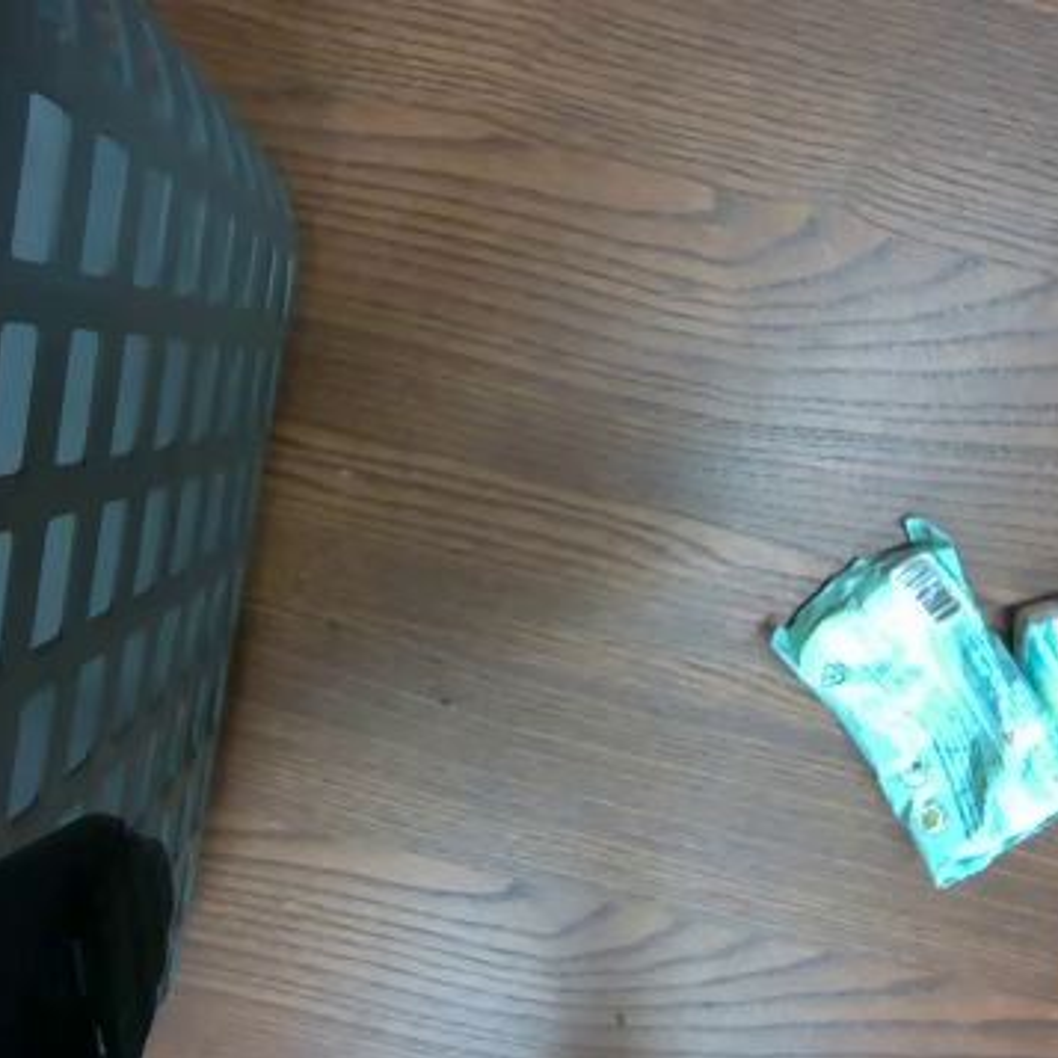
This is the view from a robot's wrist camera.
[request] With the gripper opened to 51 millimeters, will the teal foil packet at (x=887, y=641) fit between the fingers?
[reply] No.
